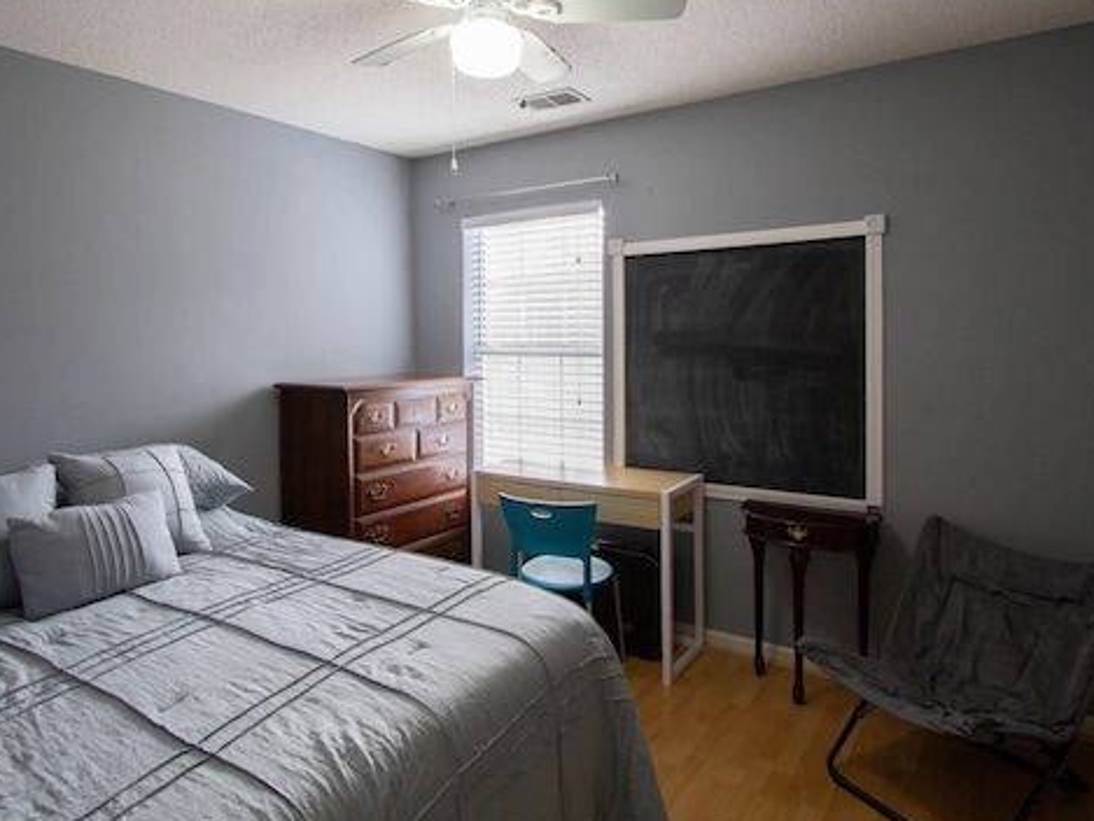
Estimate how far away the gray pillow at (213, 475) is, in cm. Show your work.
Edges: (186, 445), (207, 511)
Actual size ≈ 27.0 cm
Apparent size = sqrt((207 - 186)^2 + (511 - 445)^2) = 69 px
Focal length ≈ 680 px
Distance = focal length * actual size / apparent size = 680 * 27.0 / 69 = 266.1 cm
